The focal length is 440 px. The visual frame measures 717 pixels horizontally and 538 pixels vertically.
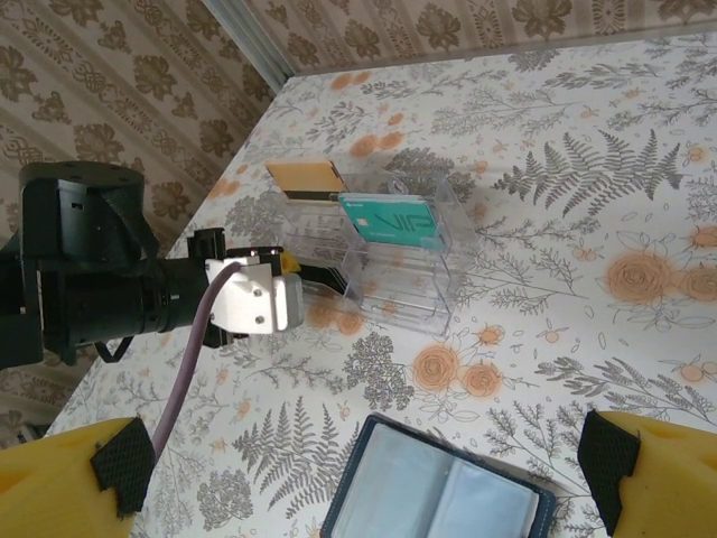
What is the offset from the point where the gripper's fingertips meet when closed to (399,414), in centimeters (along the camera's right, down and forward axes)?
(3.1, 8.8, 27.8)

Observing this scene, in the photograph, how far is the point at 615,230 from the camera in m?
0.358

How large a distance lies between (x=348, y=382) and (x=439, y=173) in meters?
0.248

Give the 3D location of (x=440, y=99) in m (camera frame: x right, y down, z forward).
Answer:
(0.100, -0.215, 0.555)

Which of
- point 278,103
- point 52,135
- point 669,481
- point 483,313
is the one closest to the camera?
point 669,481

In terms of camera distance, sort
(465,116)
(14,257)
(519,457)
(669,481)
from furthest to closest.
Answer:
(465,116), (519,457), (14,257), (669,481)

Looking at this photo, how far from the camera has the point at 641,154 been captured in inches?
14.98

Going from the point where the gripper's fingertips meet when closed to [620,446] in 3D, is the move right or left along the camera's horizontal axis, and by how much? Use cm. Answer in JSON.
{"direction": "right", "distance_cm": 4.7}

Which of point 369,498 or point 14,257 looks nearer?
point 14,257

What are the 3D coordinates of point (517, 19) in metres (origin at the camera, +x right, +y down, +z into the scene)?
(0.191, -0.306, 0.532)

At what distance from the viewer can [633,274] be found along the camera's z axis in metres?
0.334

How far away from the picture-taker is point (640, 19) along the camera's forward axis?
46.4 centimetres

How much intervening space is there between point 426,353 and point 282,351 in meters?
0.165

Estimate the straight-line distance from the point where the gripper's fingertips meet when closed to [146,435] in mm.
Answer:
47

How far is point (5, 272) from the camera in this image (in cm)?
26.4

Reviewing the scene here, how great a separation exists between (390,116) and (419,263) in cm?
25.1

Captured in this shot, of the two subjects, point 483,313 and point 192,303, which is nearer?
point 192,303

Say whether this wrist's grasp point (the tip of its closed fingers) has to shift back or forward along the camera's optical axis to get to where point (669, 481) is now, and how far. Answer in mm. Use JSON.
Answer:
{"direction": "back", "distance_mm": 24}

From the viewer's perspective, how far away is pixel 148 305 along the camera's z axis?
0.319 meters

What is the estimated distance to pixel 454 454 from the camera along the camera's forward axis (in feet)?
1.068

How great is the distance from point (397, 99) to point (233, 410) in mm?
446

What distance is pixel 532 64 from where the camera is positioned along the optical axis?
1.654 ft

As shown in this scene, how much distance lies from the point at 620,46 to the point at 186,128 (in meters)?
0.642

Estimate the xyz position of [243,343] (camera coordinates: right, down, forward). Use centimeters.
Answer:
(-13.7, 8.7, 50.7)

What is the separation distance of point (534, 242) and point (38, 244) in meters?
0.372

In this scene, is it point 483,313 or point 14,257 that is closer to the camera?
point 14,257

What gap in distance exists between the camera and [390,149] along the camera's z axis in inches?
21.79
